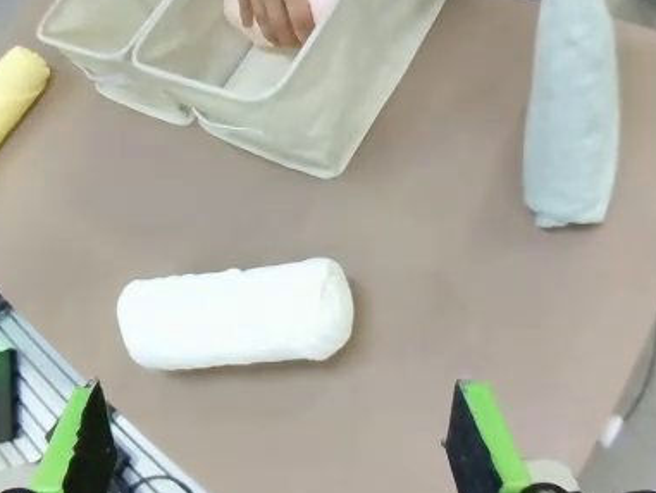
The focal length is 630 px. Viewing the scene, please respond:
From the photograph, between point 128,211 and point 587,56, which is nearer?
point 587,56

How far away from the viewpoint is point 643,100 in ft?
1.720

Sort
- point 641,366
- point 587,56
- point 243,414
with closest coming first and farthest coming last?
point 587,56
point 243,414
point 641,366

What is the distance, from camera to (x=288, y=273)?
52.5cm

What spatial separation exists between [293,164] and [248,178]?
61 mm

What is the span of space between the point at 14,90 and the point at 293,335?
2.131 feet

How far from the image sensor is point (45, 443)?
83.4cm

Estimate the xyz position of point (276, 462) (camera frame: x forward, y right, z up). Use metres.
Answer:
(0.539, -0.044, -0.194)

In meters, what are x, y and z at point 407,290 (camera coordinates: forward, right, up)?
(0.553, 0.071, -0.039)

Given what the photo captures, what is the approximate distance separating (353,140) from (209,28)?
0.756ft

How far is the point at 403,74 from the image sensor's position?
639 mm

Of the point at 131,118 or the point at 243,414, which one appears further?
the point at 131,118

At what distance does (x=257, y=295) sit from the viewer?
1.702 feet

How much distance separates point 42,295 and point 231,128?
34.3 cm

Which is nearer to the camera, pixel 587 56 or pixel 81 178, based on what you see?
pixel 587 56

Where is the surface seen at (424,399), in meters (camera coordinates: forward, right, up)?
(0.511, 0.082, -0.127)

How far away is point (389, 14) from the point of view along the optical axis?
0.586 metres

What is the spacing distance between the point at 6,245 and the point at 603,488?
1.240m

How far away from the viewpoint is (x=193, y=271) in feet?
2.148

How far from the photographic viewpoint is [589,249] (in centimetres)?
49.9

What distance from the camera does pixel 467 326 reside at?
20.44 inches

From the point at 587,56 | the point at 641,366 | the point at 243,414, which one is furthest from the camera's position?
the point at 641,366

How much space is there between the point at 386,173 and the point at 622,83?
0.249m
